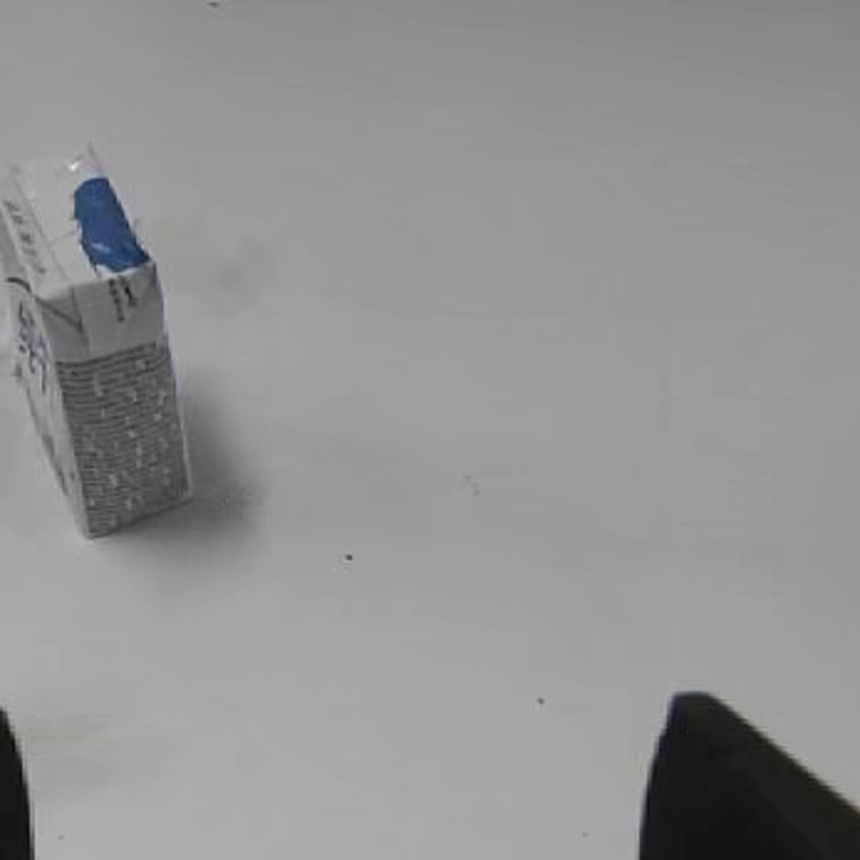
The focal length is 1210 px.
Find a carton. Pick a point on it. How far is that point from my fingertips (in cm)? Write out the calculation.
Where the fingertips would meet: at (345, 804), depth ≈ 12.1 cm
Carton: at (85, 348), depth ≈ 33.9 cm
Ahead = object depth - fingertip depth = 33.9 - 12.1 = 21.8 cm
Right of the fingertips ≈ -7.4 cm
Down from the fingertips ≈ -8.1 cm
Total distance = √(ahead² + right² + down²) = √(21.8² + (-7.4)² + (-8.1)²) = 24.4 cm
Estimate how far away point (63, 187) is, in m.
0.354
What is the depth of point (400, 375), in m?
0.452
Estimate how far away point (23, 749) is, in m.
0.355
